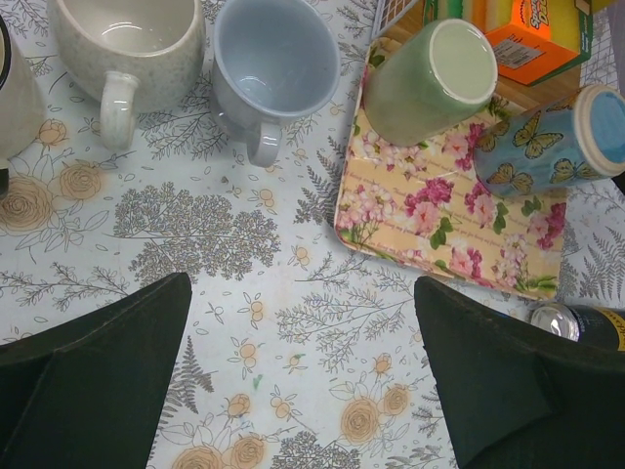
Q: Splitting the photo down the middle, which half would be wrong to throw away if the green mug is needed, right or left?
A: Right
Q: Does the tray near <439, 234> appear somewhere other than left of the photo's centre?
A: Yes
